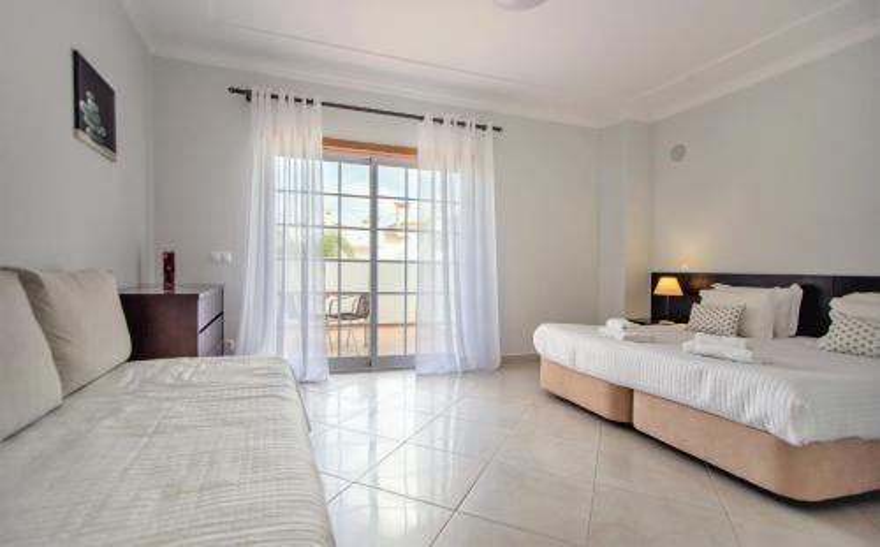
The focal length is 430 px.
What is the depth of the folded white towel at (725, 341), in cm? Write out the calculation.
Endpoints: (693, 336), (748, 344)
Actual size ≈ 33.0 cm
Size in pixels = √((748 - 693)² + (344 - 336)²) = 56 px
Distance from the camera = focal length · actual size / size in pixels = 430 · 33.0 / 56 = 253.4 cm
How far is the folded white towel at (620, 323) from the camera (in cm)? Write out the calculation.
Endpoints: (604, 324), (640, 325)
Actual size ≈ 26.5 cm
Size in pixels = √((640 - 604)² + (325 - 324)²) = 36 px
Distance from the camera = focal length · actual size / size in pixels = 430 · 26.5 / 36 = 316.5 cm
